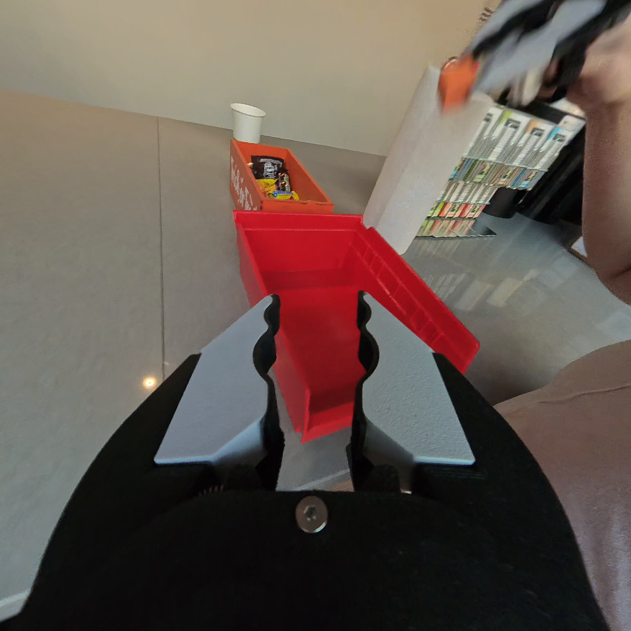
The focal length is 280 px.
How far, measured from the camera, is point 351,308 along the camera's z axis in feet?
1.475

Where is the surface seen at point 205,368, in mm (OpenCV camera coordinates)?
(-35, 17, 88)

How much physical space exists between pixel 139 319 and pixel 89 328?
1.94 inches

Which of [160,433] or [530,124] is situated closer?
[160,433]

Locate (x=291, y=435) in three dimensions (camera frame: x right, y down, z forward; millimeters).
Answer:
(-25, 127, 291)

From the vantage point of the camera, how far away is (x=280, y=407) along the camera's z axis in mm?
307

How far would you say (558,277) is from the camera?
74.2 centimetres

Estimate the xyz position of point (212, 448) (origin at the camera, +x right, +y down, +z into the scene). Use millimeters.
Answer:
(-24, 31, 65)

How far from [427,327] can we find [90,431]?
37.6cm

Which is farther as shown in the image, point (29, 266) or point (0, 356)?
point (29, 266)

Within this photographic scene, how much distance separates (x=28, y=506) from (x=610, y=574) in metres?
0.392

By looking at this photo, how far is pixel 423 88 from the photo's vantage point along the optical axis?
1.472 feet

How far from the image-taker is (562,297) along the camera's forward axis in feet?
2.176

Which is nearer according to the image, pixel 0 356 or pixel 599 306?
pixel 0 356

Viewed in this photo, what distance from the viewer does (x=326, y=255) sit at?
0.489m

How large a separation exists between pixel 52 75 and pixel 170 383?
2.567m

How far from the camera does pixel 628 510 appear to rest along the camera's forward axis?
16.4 cm

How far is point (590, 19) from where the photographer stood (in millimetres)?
221

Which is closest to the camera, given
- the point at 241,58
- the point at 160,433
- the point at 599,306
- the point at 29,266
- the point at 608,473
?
the point at 160,433

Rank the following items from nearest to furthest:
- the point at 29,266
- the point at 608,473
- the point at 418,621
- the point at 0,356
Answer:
the point at 418,621, the point at 608,473, the point at 0,356, the point at 29,266

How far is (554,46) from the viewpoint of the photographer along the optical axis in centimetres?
23.1

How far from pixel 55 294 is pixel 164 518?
41.5cm

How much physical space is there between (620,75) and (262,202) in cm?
40.9
